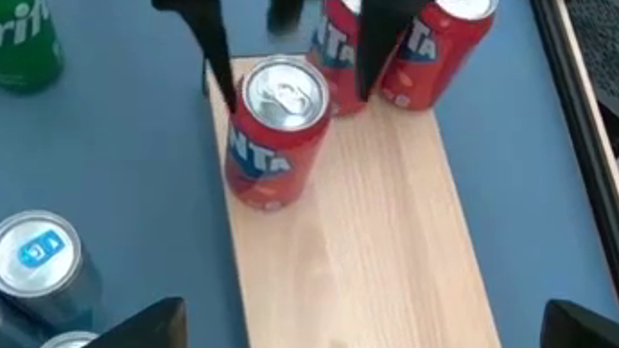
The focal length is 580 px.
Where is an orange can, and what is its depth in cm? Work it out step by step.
Location: (277, 137)
Opposite edges: (230, 122), (319, 144)
Span in pixels = √((319 − 230)² + (144 − 122)²) = 92 px
True span ≈ 5.8 cm
Depth = focal length × true span / span in pixels = 580 × 5.8 / 92 = 36.6 cm
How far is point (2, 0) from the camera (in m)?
0.40
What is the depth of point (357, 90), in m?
0.34
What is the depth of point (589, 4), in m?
1.07
